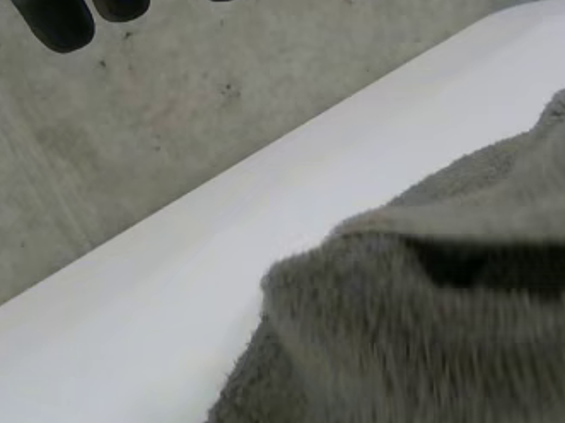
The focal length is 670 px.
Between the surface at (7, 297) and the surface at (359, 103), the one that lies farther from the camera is the surface at (359, 103).
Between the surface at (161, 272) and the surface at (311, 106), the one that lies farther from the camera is the surface at (311, 106).
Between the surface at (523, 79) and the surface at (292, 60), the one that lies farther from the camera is the surface at (292, 60).
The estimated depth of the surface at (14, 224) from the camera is 0.63 m.
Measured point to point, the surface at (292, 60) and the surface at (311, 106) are 0.06 m apart.
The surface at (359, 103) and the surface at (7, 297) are 0.42 m apart.
